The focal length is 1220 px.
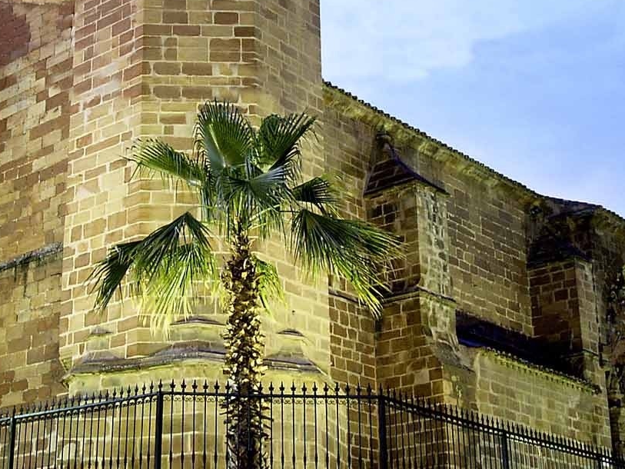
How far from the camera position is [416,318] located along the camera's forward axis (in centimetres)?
1718

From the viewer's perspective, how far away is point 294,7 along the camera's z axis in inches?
604

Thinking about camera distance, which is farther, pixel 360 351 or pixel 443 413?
pixel 360 351

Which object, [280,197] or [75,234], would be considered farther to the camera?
[75,234]

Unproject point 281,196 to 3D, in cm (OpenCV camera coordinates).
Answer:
(-30, -37, 1173)

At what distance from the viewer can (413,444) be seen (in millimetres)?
16551

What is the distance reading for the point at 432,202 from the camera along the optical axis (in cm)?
1840

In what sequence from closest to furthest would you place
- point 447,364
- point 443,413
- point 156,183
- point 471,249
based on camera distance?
point 443,413 < point 156,183 < point 447,364 < point 471,249

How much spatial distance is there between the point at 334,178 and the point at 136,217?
17.2 ft

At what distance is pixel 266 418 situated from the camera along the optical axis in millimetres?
11109

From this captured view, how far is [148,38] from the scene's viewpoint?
1433cm

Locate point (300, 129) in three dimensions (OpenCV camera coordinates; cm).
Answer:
(-13, -106, 1228)

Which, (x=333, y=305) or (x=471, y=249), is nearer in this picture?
(x=333, y=305)

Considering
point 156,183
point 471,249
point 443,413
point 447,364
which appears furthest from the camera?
point 471,249

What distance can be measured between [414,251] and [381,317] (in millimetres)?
1072

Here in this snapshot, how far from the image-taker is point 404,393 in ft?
55.7

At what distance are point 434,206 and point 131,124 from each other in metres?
5.97

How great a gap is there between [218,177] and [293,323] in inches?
100

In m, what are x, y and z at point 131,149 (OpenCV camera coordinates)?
(-2.07, -0.97, 13.82)

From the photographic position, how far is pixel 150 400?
36.8ft

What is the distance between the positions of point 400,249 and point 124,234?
5.45 meters

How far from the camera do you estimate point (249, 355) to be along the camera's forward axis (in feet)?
36.2

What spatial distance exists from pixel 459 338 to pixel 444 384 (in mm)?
2119
